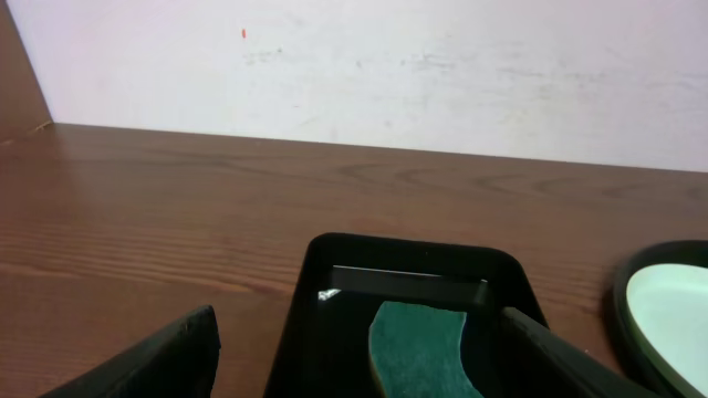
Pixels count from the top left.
- required end effector move to reach the green wavy sponge at [420, 348] (centimeters; count right and down and forward as positive): 4.4, 12.4, 10.2
- lateral correction for the small rectangular black tray at [322, 278]: left
- distance from camera to the small rectangular black tray at [322, 278] (centimeters): 32.3
